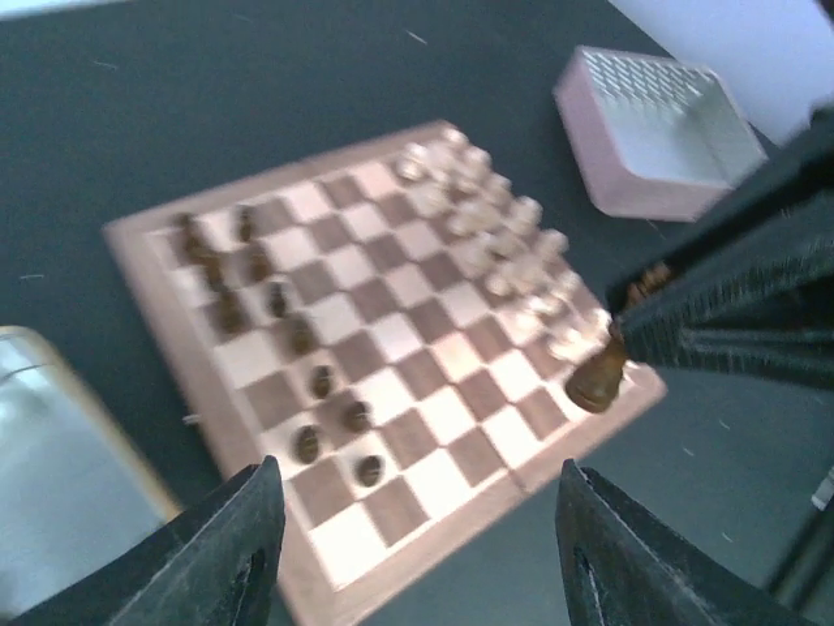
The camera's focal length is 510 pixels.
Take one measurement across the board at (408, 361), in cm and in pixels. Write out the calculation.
Actual size ≈ 28.7 cm
Edge pixels: (308, 161), (490, 524)
Size in pixels = √((490 - 308)² + (524 - 161)²) = 406 px
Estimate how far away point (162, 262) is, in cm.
32.9
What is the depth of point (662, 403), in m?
0.39
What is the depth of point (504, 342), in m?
0.36
